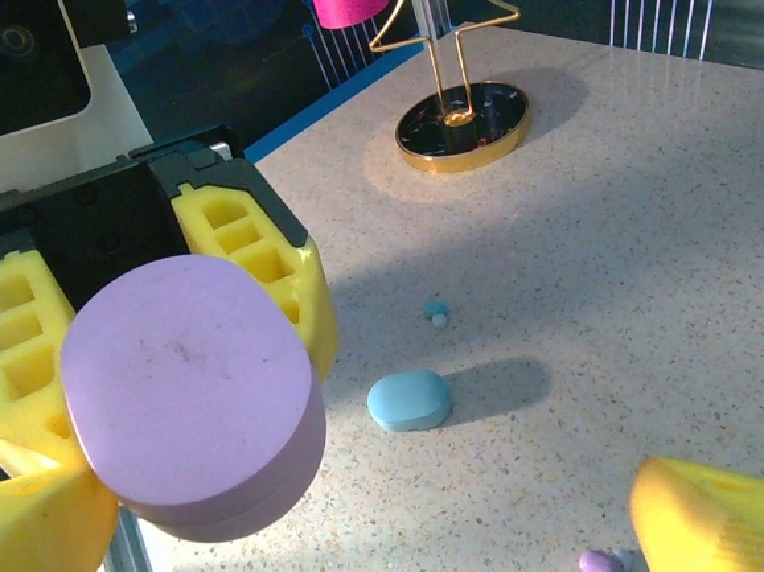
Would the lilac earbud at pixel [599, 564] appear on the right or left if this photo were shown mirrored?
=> left
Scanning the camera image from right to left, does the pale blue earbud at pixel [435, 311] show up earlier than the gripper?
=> yes
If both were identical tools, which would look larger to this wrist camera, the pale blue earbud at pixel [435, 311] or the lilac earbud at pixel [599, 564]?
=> the lilac earbud
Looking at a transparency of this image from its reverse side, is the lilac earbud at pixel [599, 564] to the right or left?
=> left
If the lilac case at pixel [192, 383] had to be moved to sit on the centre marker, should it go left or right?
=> right
